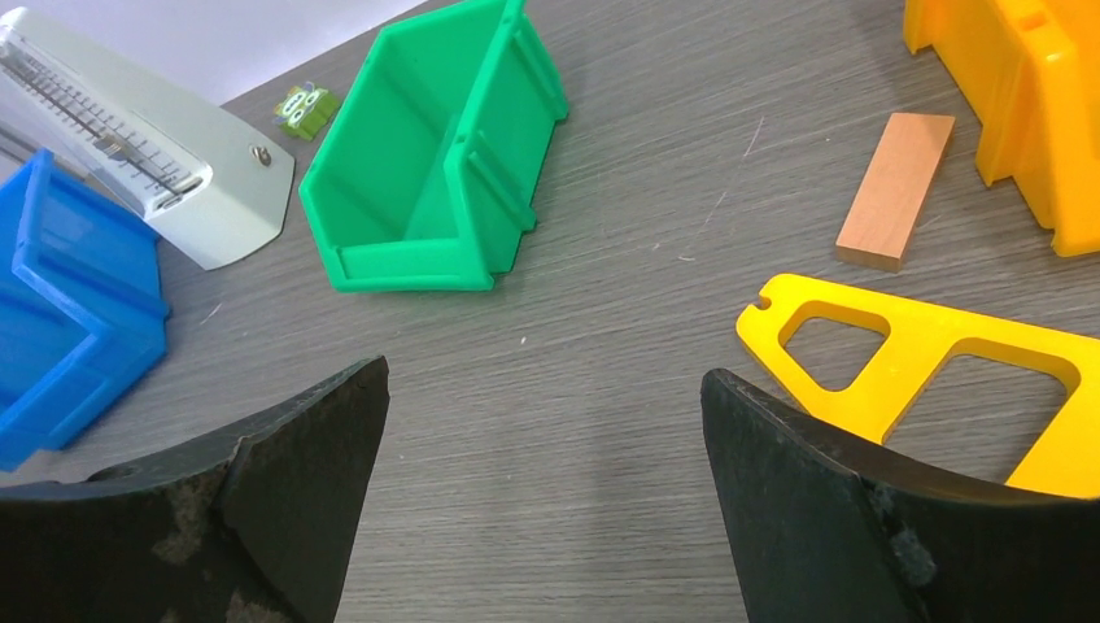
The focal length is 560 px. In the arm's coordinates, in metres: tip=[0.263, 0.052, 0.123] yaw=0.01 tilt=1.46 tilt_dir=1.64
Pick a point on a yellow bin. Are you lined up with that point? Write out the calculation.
Yellow bin: at (1017, 46)
Where the gripper would land if lowered straight down: (668, 484)
Gap right in the picture ≈ 0.150 m
Gap up in the picture ≈ 0.105 m
Picture right, in the arm's axes = (cos(yaw), sin(yaw)) = (cos(0.01), sin(0.01)) = (1.000, 0.010)
Picture up, in the arm's axes = (-sin(yaw), cos(yaw)) = (-0.010, 1.000)
Move = gap right × picture right + gap up × picture up = 0.150 × (1.000, 0.010) + 0.105 × (-0.010, 1.000) = (0.149, 0.106) m
Goal = tip + move = (0.263, 0.052) + (0.149, 0.106) = (0.412, 0.158) m
Distance to move = √(0.149² + 0.106²) = 0.183 m
Lined up (within 0.02 m)? 0.183 ≥ 0.02, so no
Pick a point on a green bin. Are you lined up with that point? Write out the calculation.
Green bin: at (422, 175)
Where the gripper would land if lowered straight down: (668, 484)
Gap right in the picture ≈ -0.154 m
Gap up in the picture ≈ 0.236 m
Picture right, in the arm's axes = (cos(yaw), sin(yaw)) = (cos(0.01), sin(0.01)) = (1.000, 0.010)
Picture up, in the arm's axes = (-sin(yaw), cos(yaw)) = (-0.010, 1.000)
Move = gap right × picture right + gap up × picture up = -0.154 × (1.000, 0.010) + 0.236 × (-0.010, 1.000) = (-0.156, 0.234) m
Goal = tip + move = (0.263, 0.052) + (-0.156, 0.234) = (0.107, 0.286) m
Distance to move = √((-0.156)² + 0.234²) = 0.281 m
Lined up (within 0.02 m)? 0.281 ≥ 0.02, so no
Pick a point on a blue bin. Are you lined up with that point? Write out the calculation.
Blue bin: at (82, 304)
Where the gripper would land if lowered straight down: (668, 484)
Gap right in the picture ≈ -0.397 m
Gap up in the picture ≈ 0.155 m
Picture right, in the arm's axes = (cos(yaw), sin(yaw)) = (cos(0.01), sin(0.01)) = (1.000, 0.010)
Picture up, in the arm's axes = (-sin(yaw), cos(yaw)) = (-0.010, 1.000)
Move = gap right × picture right + gap up × picture up = -0.397 × (1.000, 0.010) + 0.155 × (-0.010, 1.000) = (-0.399, 0.151) m
Goal = tip + move = (0.263, 0.052) + (-0.399, 0.151) = (-0.136, 0.203) m
Distance to move = √((-0.399)² + 0.151²) = 0.427 m
Lined up (within 0.02 m)? 0.427 ≥ 0.02, so no
